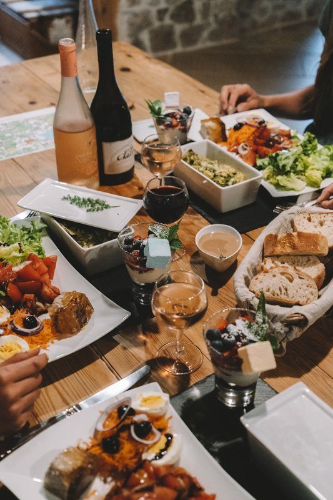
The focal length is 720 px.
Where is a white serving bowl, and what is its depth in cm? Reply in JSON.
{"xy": [213, 189], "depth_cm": 122.6}
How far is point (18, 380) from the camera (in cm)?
89.1
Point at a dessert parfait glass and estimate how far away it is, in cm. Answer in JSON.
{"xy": [228, 357], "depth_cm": 88.1}
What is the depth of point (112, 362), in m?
0.976
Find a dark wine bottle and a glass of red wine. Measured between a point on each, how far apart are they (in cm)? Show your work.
Dark wine bottle: pixel (112, 119), depth ~ 127.7 cm
Glass of red wine: pixel (167, 202), depth ~ 113.0 cm
Gap across the image ~ 18.3 cm
Depth gap = 127.7 - 113.0 = 14.7 cm
Straight-line distance = sqrt(gap across the image**2 + depth gap**2) = sqrt(18.3**2 + 14.7**2) = 23.5 cm
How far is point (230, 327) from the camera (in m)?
0.898
